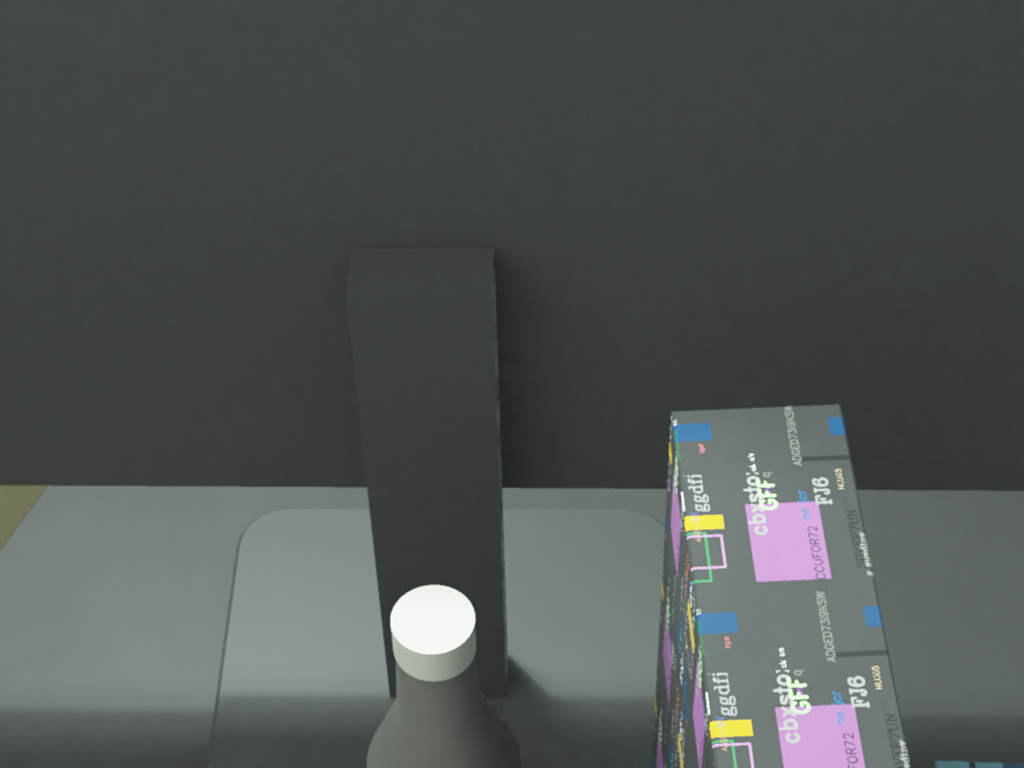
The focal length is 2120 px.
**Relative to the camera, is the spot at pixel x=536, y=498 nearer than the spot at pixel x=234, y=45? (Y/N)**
N

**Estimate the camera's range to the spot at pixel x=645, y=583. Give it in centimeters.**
approx. 103.9 centimetres

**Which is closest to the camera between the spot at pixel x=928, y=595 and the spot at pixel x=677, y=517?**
the spot at pixel x=677, y=517

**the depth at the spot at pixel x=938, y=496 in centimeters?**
approx. 108.5 centimetres

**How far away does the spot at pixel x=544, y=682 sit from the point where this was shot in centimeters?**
approx. 100.1 centimetres

